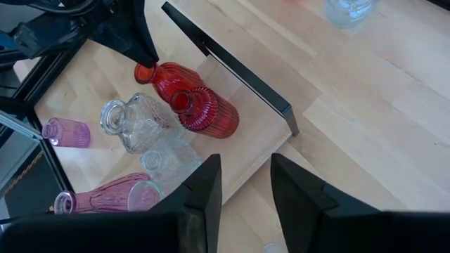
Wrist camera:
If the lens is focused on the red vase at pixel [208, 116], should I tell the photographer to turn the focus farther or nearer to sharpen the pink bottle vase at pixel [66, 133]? farther
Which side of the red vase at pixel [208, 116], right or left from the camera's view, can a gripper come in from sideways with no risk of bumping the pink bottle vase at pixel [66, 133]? right
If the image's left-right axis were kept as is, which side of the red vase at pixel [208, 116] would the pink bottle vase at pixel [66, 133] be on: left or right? left
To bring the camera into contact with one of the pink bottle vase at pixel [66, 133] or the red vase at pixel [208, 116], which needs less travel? the red vase
